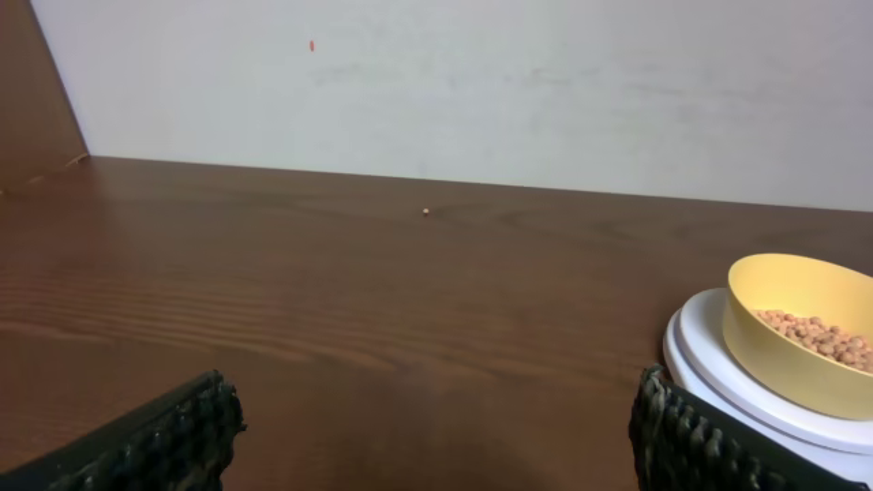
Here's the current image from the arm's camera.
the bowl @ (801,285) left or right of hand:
right
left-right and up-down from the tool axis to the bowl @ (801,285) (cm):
25.8 right / 9.0 down
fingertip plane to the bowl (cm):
19.8
